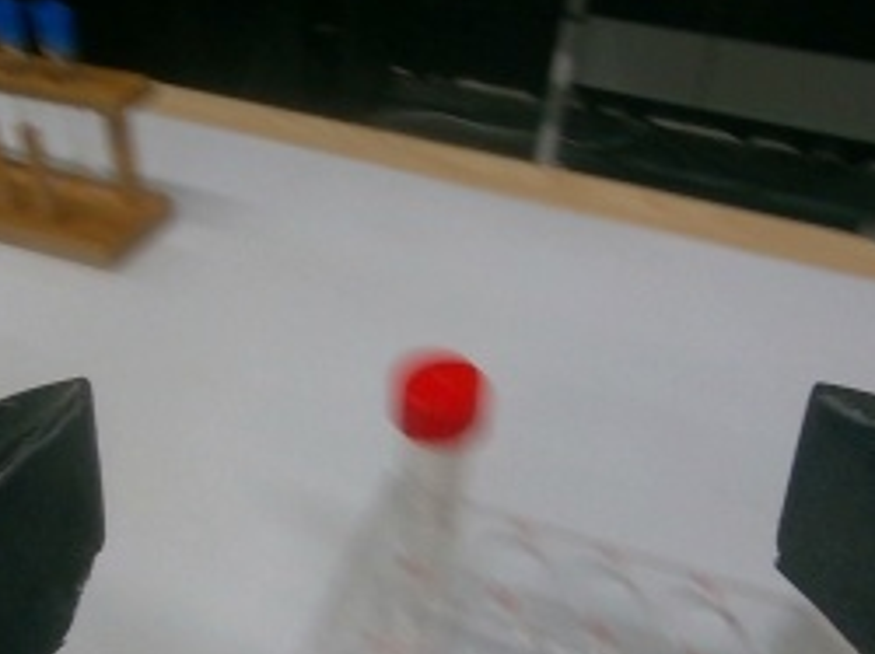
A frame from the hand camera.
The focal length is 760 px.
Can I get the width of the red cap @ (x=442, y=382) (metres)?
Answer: About 0.017 metres.
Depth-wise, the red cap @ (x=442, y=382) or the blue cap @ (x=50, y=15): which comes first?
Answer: The red cap.
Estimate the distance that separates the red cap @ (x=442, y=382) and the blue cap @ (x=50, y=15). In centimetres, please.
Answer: About 33.3 centimetres.
